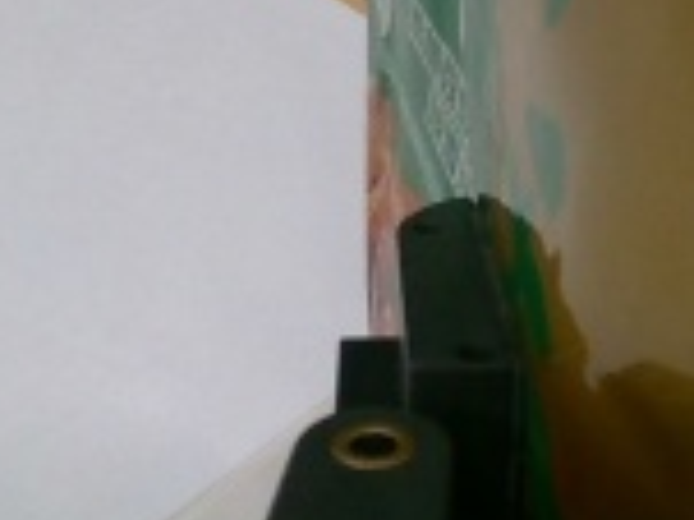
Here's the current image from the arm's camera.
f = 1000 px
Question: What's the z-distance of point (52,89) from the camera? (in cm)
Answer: 41 cm.

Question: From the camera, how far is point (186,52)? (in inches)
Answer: 17 in.

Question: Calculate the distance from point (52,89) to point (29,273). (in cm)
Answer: 10 cm.

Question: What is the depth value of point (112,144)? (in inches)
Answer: 15 in.

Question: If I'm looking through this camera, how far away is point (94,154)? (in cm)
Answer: 39 cm.

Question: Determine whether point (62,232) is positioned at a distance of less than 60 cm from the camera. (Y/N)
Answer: Y.

